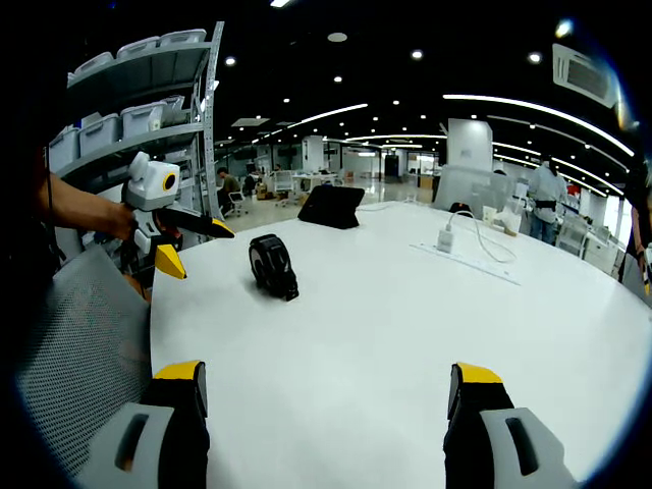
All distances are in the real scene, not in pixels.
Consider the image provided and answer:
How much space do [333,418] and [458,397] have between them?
0.138 meters

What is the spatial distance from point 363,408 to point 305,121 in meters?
6.206

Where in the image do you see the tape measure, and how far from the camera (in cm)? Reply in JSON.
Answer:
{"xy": [272, 265], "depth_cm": 30.9}

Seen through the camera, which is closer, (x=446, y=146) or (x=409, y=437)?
(x=409, y=437)

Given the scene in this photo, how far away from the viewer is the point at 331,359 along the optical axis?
0.217 meters

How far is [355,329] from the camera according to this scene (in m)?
0.260

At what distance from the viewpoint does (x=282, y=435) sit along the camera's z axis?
0.134 metres

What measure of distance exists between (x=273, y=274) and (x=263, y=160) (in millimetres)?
5791

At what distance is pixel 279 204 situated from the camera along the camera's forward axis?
452.6 centimetres

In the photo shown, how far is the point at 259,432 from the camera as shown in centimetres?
13.4

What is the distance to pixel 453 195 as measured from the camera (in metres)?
1.112

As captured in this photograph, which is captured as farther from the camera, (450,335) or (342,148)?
(342,148)

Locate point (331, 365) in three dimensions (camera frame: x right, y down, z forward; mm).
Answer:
(3, 112, 209)

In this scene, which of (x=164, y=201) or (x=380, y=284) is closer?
(x=164, y=201)

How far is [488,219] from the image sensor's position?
2.365 feet

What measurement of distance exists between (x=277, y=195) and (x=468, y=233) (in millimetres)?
4991

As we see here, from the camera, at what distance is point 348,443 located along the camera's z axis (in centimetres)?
12.8

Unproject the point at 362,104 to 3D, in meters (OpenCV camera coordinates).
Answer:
(0.785, -3.634, 4.056)
